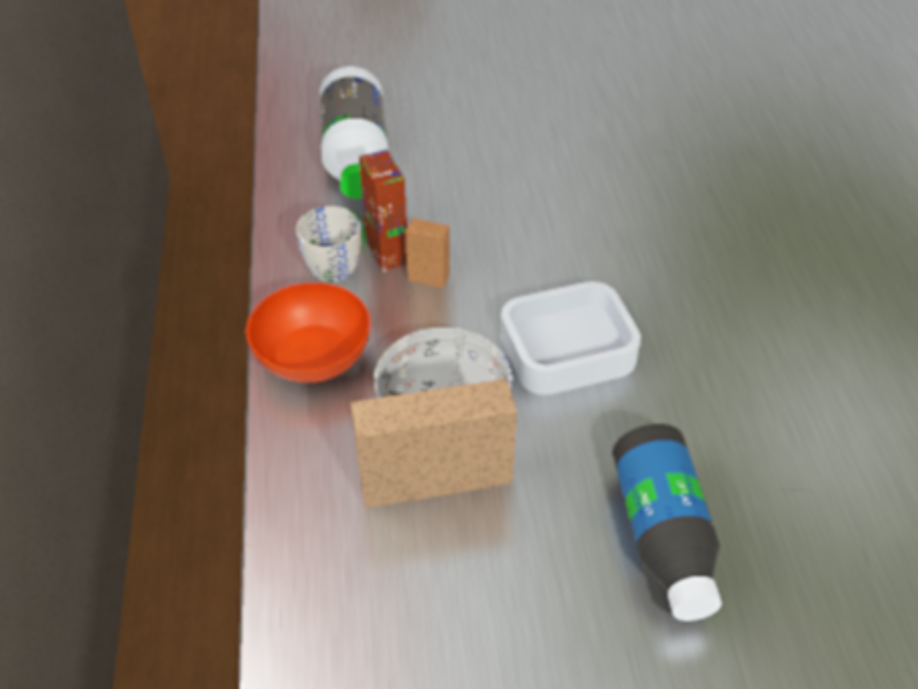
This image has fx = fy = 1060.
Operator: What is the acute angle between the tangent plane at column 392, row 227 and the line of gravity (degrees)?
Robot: about 0°
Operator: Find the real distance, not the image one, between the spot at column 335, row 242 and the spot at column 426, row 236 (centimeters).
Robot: about 10.2 cm
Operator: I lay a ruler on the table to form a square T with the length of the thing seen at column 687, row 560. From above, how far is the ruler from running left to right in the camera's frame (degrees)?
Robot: about 7°
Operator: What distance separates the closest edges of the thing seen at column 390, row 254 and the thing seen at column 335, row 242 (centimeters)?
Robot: about 1.1 cm
